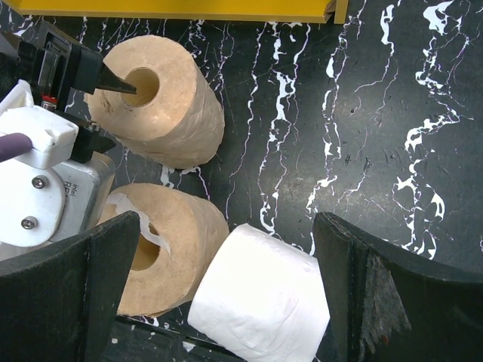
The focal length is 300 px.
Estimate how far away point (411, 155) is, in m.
0.316
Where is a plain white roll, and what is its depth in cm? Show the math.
Pixel: (259, 305)
Endpoints: (207, 272), (324, 331)
Size in the image = √((324 − 207)² + (331 − 272)²) = 131 px
Real size ≈ 9.8 cm
Distance from the camera = focal length × real size ÷ size in the image = 300 × 9.8 ÷ 131 = 22.4 cm
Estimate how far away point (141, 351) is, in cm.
34.4
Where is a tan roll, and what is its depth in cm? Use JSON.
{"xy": [170, 124], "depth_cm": 26.5}
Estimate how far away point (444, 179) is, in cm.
30.6
